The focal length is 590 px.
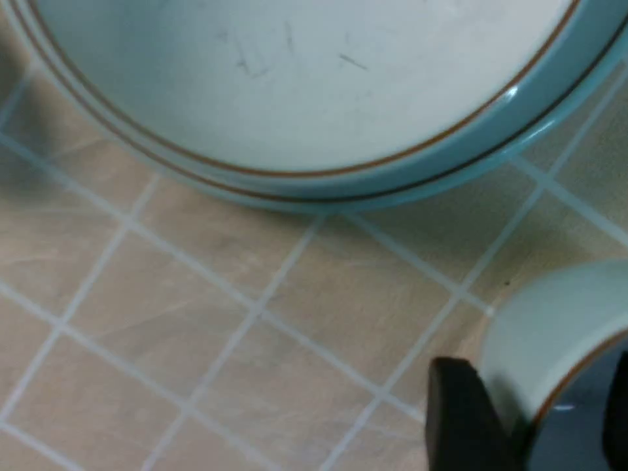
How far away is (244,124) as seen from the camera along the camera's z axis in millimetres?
168

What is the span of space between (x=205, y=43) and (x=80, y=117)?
0.045 m

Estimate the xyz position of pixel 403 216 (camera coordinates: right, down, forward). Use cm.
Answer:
(2.7, -0.6, 17.9)

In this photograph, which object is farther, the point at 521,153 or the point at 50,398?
the point at 50,398

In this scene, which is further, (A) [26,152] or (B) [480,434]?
(A) [26,152]

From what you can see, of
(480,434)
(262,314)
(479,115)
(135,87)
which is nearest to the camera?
(480,434)

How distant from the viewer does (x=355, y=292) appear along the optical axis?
0.183m

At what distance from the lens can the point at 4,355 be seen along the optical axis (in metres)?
0.194

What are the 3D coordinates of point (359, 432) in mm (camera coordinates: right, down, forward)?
(15, 63, 190)

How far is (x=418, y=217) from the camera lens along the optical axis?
0.586 feet

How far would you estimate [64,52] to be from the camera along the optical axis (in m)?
0.164

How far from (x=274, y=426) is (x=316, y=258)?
57 mm

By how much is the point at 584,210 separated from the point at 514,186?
0.022 m

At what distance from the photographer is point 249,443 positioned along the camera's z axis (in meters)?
0.192

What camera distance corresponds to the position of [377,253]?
181 mm

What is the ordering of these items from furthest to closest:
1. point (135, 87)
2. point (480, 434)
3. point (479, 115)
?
point (135, 87) → point (479, 115) → point (480, 434)

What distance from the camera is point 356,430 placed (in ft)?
0.622

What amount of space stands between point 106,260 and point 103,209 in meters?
0.016

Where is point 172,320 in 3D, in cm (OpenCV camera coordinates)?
(-4.5, 2.7, 18.8)

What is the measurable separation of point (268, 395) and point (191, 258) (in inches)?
1.98

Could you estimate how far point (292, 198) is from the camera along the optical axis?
16.6 centimetres

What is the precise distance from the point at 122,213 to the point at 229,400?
0.068 metres

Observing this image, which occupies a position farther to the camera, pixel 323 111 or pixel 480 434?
pixel 323 111
